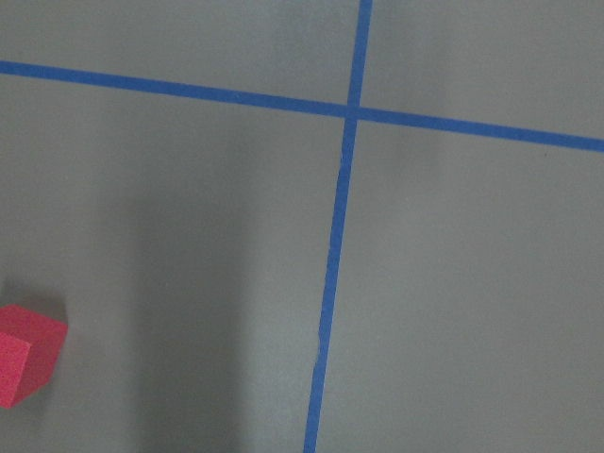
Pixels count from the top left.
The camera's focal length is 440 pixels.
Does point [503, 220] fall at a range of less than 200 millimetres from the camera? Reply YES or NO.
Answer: NO.
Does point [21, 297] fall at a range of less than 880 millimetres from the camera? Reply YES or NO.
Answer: YES.
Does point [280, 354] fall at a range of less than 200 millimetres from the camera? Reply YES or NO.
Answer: NO.
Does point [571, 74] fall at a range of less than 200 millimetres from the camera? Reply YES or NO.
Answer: NO.
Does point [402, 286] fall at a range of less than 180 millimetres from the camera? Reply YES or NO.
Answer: NO.
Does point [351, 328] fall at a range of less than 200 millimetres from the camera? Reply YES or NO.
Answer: NO.
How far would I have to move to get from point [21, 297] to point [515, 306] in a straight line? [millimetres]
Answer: 409 millimetres.
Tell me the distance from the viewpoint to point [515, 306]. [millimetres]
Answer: 363 millimetres.
